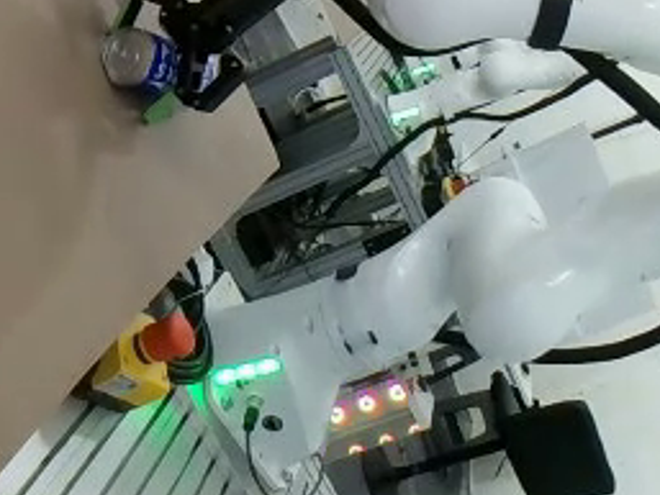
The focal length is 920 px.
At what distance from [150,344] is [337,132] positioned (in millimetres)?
2341

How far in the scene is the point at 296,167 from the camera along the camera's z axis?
118.42 inches

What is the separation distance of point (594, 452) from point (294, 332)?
264.0 centimetres

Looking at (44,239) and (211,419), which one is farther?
(211,419)

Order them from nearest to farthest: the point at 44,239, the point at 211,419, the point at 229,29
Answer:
the point at 44,239 < the point at 229,29 < the point at 211,419

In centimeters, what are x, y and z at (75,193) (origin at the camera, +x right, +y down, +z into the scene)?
(-18.4, -4.3, 65.8)

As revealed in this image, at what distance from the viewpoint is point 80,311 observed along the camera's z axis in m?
0.611

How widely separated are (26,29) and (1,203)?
175 millimetres

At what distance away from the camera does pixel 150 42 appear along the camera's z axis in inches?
30.32

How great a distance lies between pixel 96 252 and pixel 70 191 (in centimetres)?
4.9

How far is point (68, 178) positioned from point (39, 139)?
1.45 inches

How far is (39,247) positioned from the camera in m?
0.594

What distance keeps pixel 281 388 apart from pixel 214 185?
0.795 feet

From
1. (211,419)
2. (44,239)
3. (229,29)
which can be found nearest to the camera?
(44,239)

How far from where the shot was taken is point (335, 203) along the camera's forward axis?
10.574 ft

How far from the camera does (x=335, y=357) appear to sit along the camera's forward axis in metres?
1.010

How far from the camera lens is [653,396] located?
14.709 feet

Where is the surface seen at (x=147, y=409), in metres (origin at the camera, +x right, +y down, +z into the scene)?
(-0.180, 0.154, 0.885)

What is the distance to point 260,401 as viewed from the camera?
101.4 cm

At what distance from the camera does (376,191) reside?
3.181 metres

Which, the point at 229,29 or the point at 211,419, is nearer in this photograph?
the point at 229,29

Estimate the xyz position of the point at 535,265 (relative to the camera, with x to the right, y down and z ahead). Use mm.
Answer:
(199, 15, 886)
